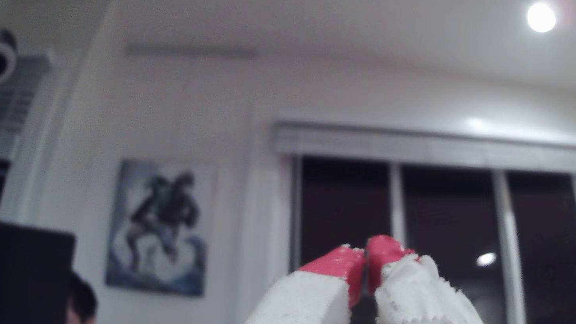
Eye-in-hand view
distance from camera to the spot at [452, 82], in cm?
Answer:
183.0
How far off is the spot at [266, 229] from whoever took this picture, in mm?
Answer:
1542
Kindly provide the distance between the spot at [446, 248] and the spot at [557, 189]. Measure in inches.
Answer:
23.1
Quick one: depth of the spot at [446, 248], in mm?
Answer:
1606
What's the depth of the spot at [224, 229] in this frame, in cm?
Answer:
153.5
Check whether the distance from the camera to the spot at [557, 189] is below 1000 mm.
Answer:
No
